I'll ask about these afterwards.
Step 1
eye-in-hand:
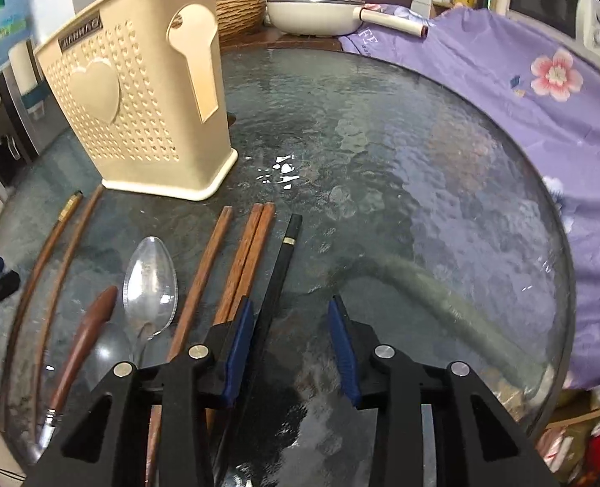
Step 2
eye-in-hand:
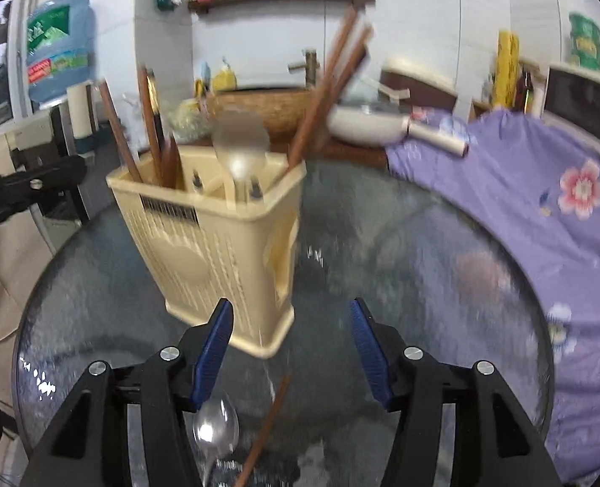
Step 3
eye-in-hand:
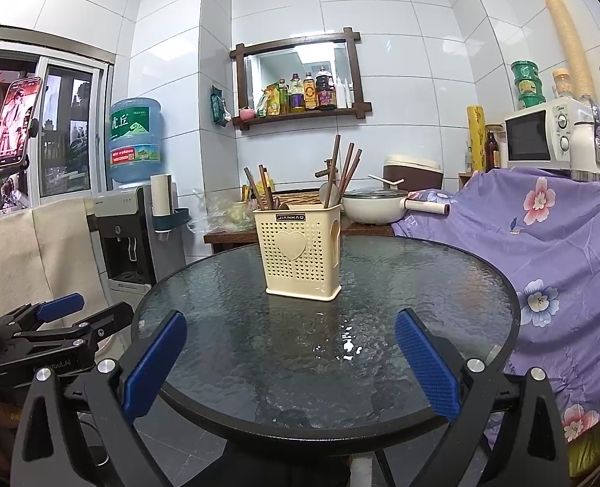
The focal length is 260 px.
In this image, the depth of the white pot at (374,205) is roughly 0.953 m.
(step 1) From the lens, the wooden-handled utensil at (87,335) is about 0.105 m away.
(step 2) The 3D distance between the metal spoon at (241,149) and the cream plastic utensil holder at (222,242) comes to 0.054 m.
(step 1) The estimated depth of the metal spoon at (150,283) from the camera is 0.121 m.
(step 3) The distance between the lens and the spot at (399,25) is 1.061 m.
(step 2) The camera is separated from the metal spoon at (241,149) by 0.140 m.
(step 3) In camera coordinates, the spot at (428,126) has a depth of 1.216 m.
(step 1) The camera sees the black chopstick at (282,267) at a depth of 0.145 m.
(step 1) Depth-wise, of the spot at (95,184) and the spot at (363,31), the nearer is the spot at (95,184).
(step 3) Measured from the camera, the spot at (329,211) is 0.394 m away.
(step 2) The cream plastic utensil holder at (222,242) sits 0.136 m from the camera.
